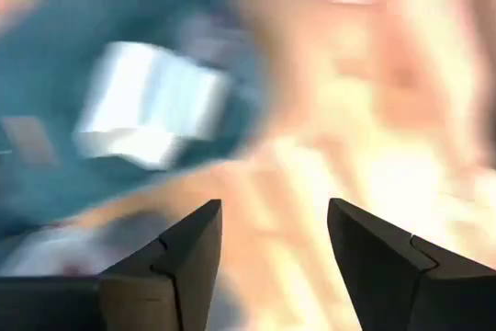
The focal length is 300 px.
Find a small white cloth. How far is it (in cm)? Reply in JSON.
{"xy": [157, 96], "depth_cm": 30.7}
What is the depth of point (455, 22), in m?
0.26
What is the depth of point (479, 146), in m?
0.28
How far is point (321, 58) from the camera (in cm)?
30.5
